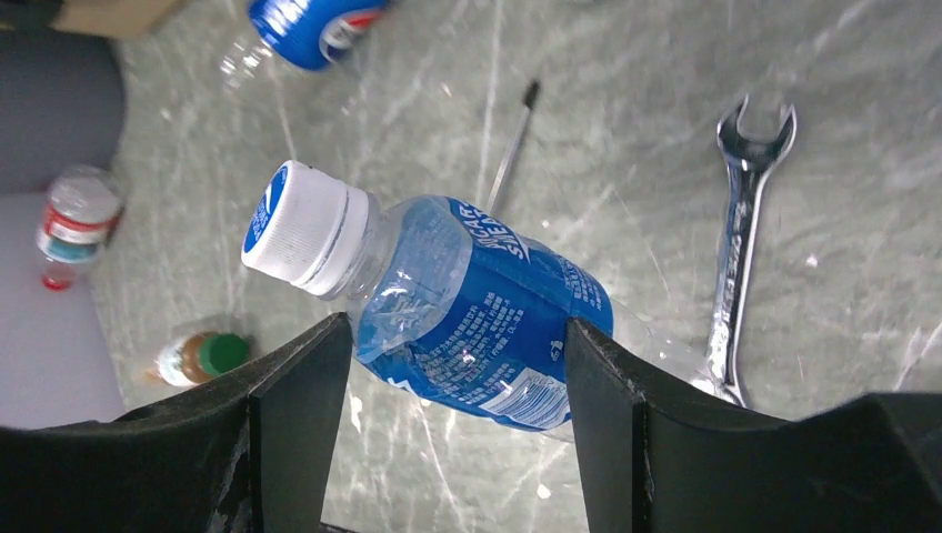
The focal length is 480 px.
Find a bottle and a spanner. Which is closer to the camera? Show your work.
Bottle: at (462, 294), depth ≈ 12.8 cm
Spanner: at (753, 158), depth ≈ 22.3 cm
Depths: 12.8 < 22.3
Answer: bottle
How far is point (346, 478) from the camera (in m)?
0.44
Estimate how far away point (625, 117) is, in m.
0.25
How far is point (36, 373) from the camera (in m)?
0.64
